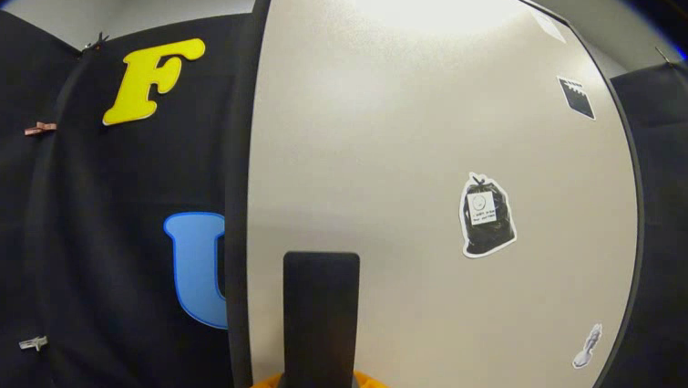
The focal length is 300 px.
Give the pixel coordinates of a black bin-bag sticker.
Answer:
[486,216]

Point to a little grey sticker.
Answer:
(587, 347)

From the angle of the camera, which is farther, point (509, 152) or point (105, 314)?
point (105, 314)

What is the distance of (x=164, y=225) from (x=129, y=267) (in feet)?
0.479

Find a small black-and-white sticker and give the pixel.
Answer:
(578, 99)

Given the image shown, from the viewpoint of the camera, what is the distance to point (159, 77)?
0.615 metres

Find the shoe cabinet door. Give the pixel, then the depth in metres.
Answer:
[422,183], 0.166 metres

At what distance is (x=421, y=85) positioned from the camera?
0.568 ft

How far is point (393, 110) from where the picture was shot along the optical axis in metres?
0.169

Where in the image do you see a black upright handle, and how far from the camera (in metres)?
(320, 348), 0.103 metres

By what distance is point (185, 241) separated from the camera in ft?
1.795

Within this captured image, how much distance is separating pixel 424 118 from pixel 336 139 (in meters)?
0.055

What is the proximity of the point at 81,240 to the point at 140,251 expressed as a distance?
188 millimetres

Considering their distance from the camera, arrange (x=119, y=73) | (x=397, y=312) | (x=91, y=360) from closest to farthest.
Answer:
(x=397, y=312) < (x=91, y=360) < (x=119, y=73)

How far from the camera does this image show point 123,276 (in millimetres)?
521

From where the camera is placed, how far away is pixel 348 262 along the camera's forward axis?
0.111 metres

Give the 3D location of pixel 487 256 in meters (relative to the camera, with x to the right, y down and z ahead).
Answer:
(0.089, 0.039, 0.164)

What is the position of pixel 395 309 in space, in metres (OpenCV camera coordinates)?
(0.030, 0.072, 0.152)

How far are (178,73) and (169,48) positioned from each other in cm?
13.1

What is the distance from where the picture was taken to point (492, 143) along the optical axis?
0.569ft

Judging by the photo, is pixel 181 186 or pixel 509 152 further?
pixel 181 186

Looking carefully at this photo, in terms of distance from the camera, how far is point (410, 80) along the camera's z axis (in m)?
0.173
